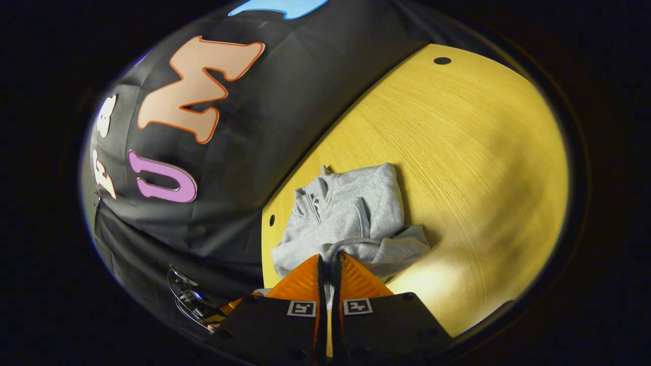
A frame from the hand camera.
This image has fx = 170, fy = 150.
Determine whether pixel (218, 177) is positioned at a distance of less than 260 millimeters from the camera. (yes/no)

No.

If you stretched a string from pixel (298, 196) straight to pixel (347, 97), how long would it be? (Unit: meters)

I'd say 0.360 meters.

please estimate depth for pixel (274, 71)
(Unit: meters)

Roughly 0.279 meters from the viewpoint.

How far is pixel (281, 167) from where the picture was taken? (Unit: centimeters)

Approximately 54.5 centimeters.

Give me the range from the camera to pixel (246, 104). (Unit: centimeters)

Roughly 32.7 centimeters.

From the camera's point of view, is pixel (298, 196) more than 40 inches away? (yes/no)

No.

